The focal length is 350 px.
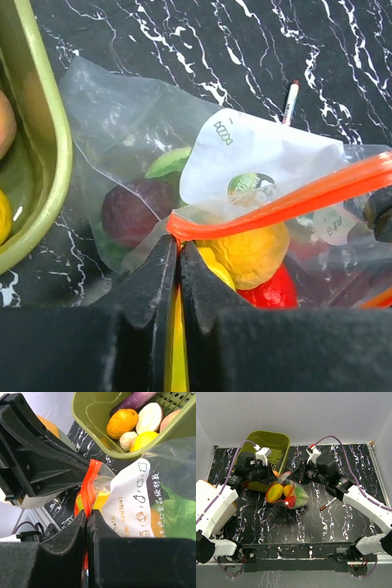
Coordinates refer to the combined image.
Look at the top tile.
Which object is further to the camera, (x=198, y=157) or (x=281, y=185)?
(x=198, y=157)

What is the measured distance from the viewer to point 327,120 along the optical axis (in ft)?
1.69

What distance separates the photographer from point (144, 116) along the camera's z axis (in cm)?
38.9

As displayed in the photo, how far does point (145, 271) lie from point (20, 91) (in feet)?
0.73

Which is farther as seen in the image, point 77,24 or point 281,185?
point 77,24

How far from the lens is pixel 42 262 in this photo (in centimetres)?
33.5

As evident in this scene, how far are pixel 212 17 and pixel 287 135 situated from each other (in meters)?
0.36

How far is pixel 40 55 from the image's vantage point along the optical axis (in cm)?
19.4

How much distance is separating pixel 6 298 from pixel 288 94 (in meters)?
0.42

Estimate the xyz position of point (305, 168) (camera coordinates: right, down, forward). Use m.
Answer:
(0.042, -0.011, 0.140)

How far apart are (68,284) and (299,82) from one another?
397mm

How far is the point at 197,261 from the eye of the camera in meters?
0.11

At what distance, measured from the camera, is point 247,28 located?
470mm

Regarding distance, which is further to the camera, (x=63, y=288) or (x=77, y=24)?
(x=77, y=24)

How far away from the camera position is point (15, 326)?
0.106 ft

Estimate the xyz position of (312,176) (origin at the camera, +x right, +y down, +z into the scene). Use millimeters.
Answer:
(44, -7, 136)

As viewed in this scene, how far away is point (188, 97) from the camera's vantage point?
1.369ft
